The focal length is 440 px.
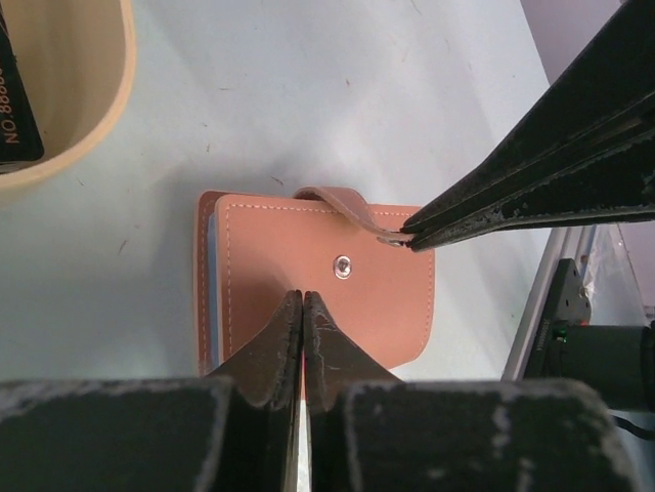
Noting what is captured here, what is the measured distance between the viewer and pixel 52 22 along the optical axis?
0.116m

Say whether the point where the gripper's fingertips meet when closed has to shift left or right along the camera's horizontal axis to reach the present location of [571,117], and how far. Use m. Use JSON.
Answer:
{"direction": "right", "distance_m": 0.062}

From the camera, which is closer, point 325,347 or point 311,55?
point 325,347

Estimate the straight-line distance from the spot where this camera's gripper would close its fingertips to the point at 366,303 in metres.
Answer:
0.036

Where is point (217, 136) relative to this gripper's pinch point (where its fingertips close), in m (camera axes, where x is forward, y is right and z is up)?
(0.015, -0.033, 0.059)

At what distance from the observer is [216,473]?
31mm

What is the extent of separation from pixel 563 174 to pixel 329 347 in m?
0.068

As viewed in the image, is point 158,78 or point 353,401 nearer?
point 353,401

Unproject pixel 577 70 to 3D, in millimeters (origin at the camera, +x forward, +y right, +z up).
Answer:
(95, 53, 37)

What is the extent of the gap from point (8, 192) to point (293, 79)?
0.140 meters

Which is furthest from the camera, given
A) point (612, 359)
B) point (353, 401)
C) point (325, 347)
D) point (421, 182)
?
point (612, 359)

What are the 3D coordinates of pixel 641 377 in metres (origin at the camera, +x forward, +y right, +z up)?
(0.304, 0.211, -0.089)

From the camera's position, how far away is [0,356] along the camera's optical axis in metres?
0.108

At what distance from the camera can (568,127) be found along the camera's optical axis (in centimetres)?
10.0

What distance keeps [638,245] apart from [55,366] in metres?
0.686

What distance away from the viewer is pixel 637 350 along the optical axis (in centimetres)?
31.1

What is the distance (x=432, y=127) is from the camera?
281 millimetres

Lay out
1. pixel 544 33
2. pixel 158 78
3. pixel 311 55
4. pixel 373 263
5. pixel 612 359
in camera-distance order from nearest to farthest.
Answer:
pixel 158 78
pixel 373 263
pixel 311 55
pixel 612 359
pixel 544 33

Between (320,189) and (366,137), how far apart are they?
75 mm

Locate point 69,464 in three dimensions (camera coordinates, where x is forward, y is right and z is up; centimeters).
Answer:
(2.9, -1.8, -1.5)

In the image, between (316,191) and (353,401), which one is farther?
(316,191)

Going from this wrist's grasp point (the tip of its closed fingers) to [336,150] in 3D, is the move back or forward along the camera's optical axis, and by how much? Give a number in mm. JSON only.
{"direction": "forward", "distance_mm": 63}

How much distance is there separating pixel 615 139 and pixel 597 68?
0.015 metres

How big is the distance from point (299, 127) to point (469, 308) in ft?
0.545

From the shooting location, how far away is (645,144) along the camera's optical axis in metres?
0.090

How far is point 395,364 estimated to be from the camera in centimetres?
19.0

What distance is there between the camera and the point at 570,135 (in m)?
0.101
